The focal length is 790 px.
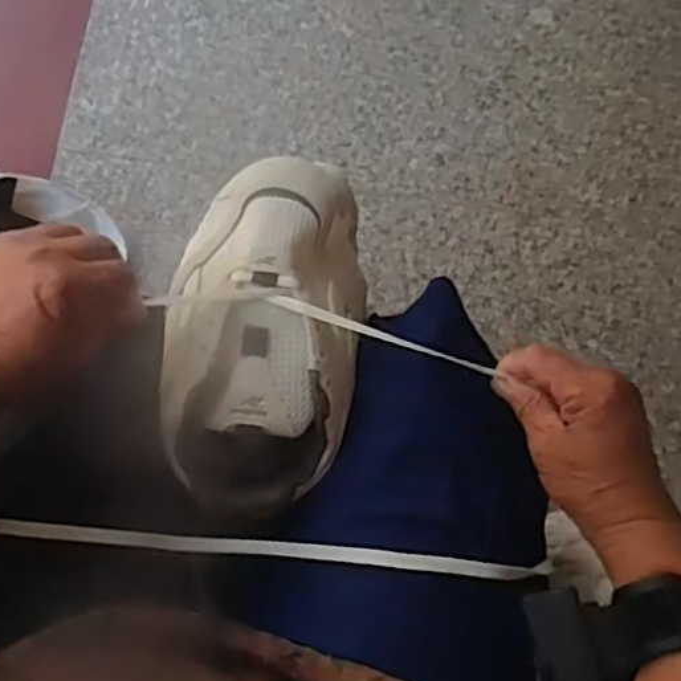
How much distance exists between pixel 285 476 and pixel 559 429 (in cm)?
15.9

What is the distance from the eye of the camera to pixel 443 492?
47.4 centimetres

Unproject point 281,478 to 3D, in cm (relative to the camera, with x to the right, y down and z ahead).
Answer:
(-3.7, 8.4, 47.5)

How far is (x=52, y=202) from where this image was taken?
2.906 ft

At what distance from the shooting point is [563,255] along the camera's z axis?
1.047 meters

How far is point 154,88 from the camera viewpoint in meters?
1.053

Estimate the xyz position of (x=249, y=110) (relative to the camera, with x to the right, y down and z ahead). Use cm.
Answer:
(-12.5, -31.0, 106.0)

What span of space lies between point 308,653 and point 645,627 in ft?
0.550

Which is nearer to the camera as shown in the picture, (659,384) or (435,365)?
(435,365)

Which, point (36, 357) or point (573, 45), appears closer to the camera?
point (36, 357)

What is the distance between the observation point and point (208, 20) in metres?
1.100

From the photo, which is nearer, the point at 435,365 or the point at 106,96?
the point at 435,365

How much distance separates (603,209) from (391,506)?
0.732 metres

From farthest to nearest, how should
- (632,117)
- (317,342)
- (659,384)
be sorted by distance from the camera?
1. (632,117)
2. (659,384)
3. (317,342)

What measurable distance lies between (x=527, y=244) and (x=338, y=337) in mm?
615

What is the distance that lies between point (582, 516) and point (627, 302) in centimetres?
67.1

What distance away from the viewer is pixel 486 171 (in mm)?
1080

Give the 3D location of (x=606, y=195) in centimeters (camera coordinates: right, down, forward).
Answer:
(34.6, -19.1, 108.8)

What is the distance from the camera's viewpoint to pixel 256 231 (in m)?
0.493

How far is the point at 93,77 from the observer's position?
41.01 inches

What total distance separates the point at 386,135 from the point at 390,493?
2.313 ft

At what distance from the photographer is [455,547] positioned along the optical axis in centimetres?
46.5

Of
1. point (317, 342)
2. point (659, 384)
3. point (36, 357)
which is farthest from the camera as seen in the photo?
point (659, 384)
